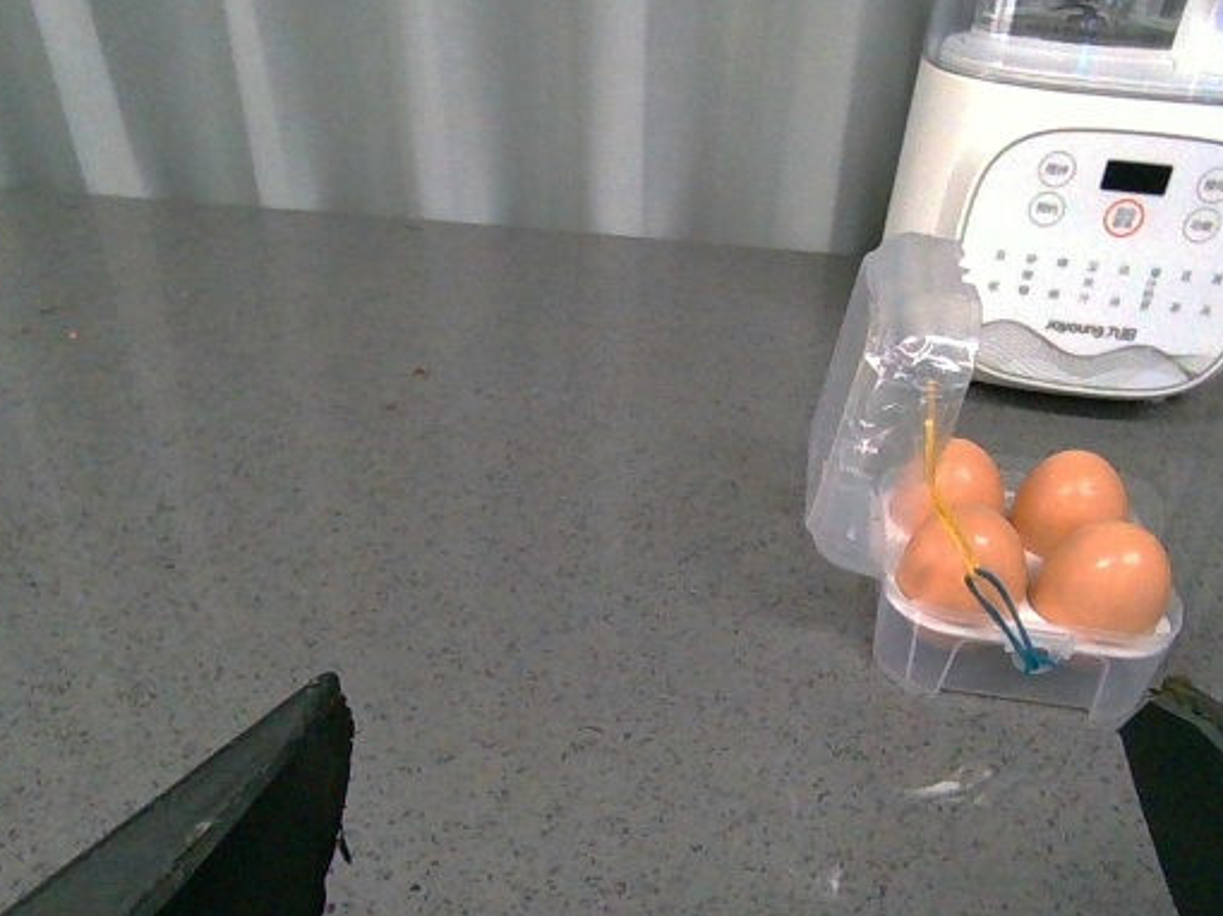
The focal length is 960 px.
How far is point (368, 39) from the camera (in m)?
0.722
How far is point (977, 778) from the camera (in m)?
0.301
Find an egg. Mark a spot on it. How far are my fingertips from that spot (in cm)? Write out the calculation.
Where the fingertips would meet: pixel (737, 712), depth: about 10.2 cm
Egg: pixel (1104, 581), depth: about 30.7 cm
Ahead = object depth - fingertip depth = 30.7 - 10.2 = 20.5 cm
Right of the fingertips: about 13.6 cm
Down from the fingertips: about 0.1 cm
Distance = sqrt(ahead^2 + right^2 + down^2) = sqrt(20.5^2 + 13.6^2 + 0.1^2) = 24.6 cm
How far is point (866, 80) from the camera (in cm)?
70.4
